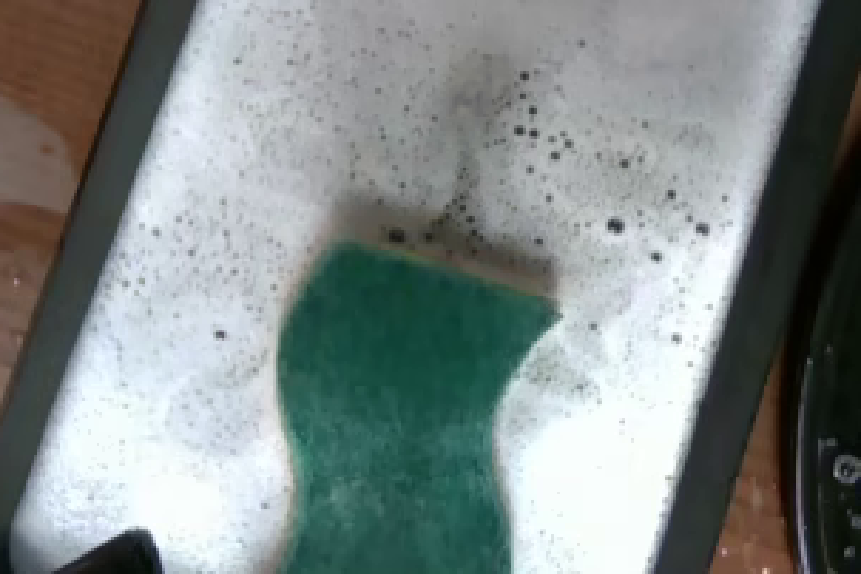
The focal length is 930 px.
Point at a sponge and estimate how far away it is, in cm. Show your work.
Location: (402, 458)
Endpoints: (290, 459), (500, 496)
Apparent span = sqrt((500 - 290)^2 + (496 - 459)^2) = 213 px
True span ≈ 5.8 cm
Distance from the camera = focal length * true span / apparent span = 930 * 5.8 / 213 = 25.3 cm
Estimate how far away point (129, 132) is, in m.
0.25
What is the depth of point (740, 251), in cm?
29.2
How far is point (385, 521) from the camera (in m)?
0.25
